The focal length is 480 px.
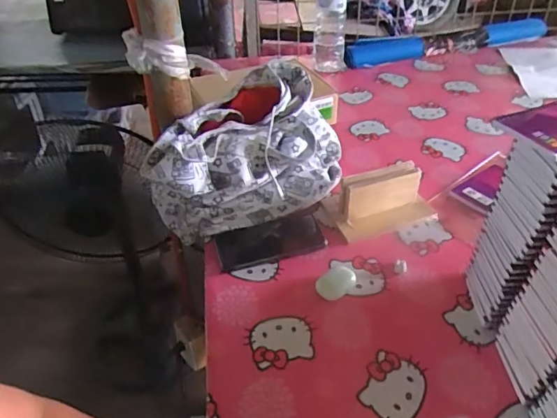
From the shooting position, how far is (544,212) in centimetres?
48.8

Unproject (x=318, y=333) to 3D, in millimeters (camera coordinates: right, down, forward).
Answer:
(51, 159, 609)

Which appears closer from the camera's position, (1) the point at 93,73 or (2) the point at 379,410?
(2) the point at 379,410

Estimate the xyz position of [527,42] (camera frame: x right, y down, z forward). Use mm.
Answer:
(694, -462, 1322)

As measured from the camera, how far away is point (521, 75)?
1.20 m

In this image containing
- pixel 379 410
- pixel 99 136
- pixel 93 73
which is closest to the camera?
pixel 379 410

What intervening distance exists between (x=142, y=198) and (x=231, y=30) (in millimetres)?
518

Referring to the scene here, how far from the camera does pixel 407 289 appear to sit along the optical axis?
0.66m

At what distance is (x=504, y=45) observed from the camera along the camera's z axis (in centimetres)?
129.7

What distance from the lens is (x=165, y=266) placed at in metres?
1.62

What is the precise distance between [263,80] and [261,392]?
1.615 feet

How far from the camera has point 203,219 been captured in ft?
2.49

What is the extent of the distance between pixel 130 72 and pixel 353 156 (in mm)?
890

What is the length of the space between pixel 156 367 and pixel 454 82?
1241mm

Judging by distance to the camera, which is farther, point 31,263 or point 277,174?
point 31,263

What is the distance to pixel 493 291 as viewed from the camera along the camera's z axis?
593 millimetres

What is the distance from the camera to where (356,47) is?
1220 millimetres

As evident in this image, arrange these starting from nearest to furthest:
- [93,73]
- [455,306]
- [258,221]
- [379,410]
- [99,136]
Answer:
[379,410], [455,306], [258,221], [99,136], [93,73]

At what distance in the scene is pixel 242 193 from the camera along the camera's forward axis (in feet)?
2.43

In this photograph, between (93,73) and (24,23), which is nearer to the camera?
(93,73)

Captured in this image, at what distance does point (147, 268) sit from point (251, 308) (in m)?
1.08

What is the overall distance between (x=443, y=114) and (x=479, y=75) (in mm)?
260

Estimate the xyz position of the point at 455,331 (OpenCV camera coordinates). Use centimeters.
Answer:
(22.5, 15.6, 60.4)
